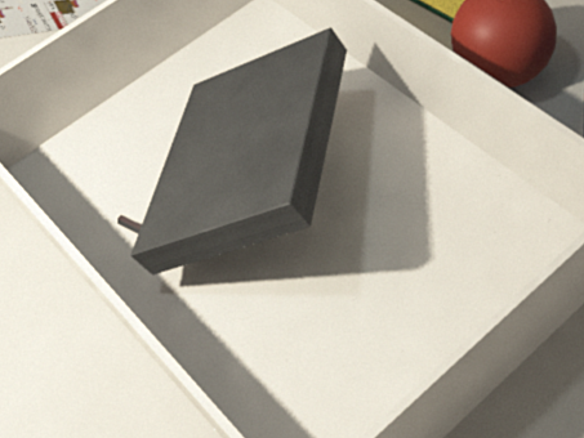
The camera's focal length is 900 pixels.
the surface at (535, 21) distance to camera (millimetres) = 589
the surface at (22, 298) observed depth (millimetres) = 618
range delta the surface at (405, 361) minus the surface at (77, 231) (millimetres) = -109
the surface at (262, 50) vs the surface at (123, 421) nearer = surface at (123, 421)
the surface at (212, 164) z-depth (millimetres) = 580
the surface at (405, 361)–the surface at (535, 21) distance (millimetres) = 245
